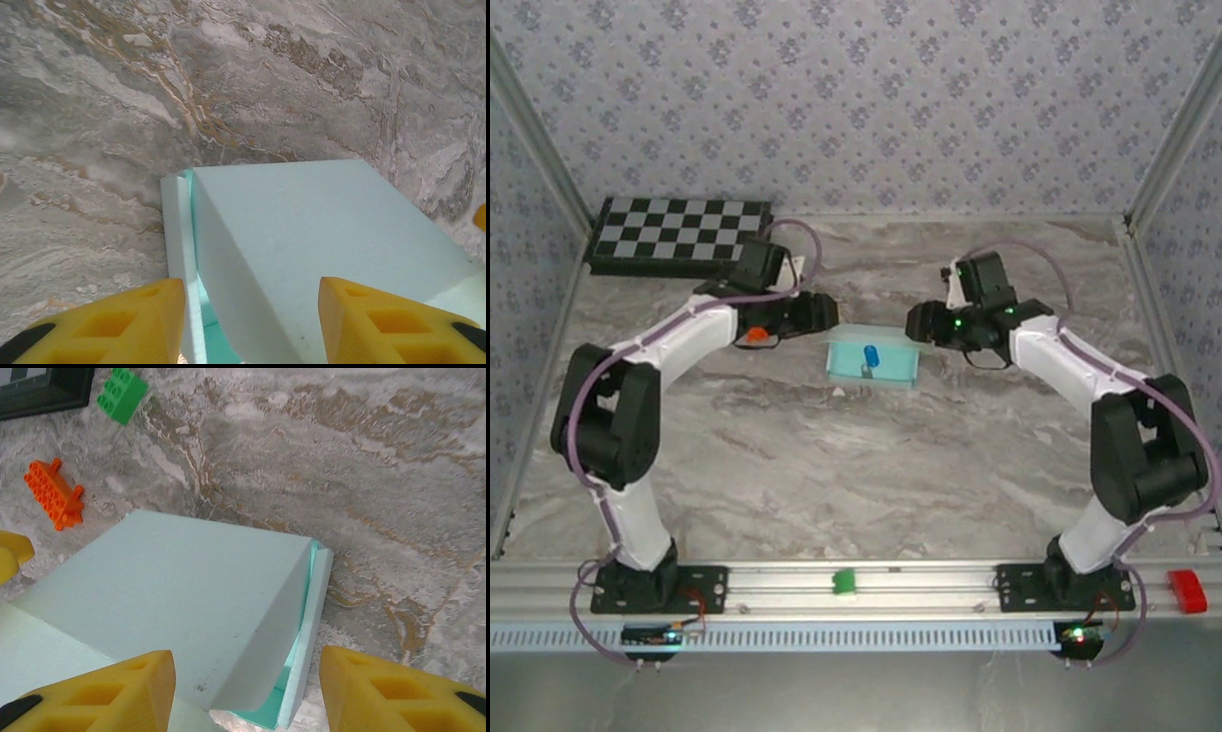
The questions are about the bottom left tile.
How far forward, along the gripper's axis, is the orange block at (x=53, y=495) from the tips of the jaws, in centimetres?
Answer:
around 24.8 centimetres
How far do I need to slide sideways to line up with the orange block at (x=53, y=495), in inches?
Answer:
left 8.2 inches
